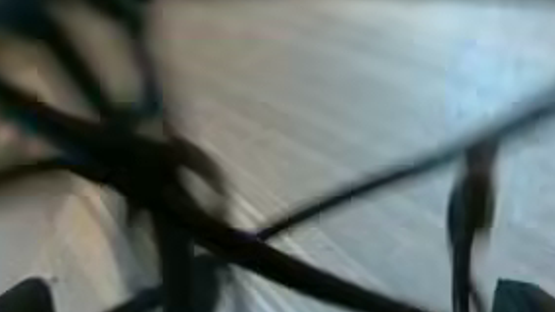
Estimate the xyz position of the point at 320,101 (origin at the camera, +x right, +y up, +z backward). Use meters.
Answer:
(0.027, 0.035, -0.392)

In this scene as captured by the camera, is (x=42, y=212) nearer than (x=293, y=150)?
No

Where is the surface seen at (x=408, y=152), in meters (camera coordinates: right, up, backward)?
(0.069, 0.003, -0.337)

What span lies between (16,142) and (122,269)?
290 millimetres

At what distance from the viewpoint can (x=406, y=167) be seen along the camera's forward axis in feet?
1.105

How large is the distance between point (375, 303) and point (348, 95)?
0.390 feet

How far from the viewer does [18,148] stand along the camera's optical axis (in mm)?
703

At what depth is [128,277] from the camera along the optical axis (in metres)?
0.493

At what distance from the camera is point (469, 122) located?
0.315 metres

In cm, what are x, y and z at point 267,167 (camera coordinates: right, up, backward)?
(-0.6, -0.6, -41.2)

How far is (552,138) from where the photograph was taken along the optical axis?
28.4cm

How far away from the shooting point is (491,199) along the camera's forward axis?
299 mm

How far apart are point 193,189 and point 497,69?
0.772 feet

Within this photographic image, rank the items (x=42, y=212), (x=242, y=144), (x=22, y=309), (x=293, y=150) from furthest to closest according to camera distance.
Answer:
1. (x=42, y=212)
2. (x=242, y=144)
3. (x=293, y=150)
4. (x=22, y=309)

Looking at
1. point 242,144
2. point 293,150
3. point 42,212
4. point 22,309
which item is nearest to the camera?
point 22,309

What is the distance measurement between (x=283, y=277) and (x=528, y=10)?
0.200 m

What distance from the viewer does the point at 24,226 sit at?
25.26 inches

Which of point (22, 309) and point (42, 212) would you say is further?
point (42, 212)

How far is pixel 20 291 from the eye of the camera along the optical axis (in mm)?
88

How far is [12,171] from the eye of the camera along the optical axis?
699 millimetres

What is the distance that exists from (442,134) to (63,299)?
37.3 centimetres

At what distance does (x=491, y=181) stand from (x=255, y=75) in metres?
0.195
